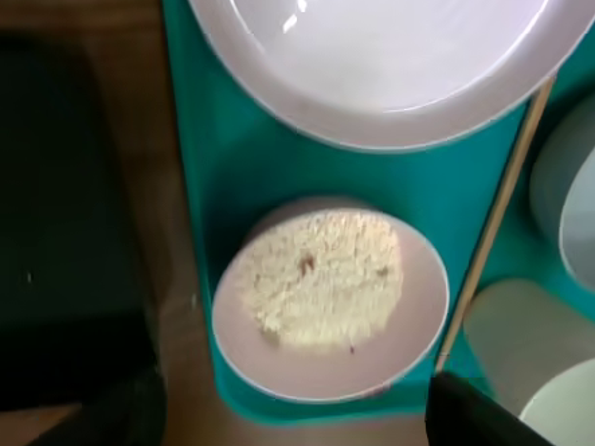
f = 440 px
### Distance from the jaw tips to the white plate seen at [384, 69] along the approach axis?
Close to 14.8 cm.

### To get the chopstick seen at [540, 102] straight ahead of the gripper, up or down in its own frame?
Shift up.

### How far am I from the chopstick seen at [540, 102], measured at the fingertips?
20.5 cm in a straight line.

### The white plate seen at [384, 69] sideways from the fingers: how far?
That's 4.1 cm right.

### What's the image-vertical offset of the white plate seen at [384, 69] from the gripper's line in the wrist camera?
Go 5.2 cm up.

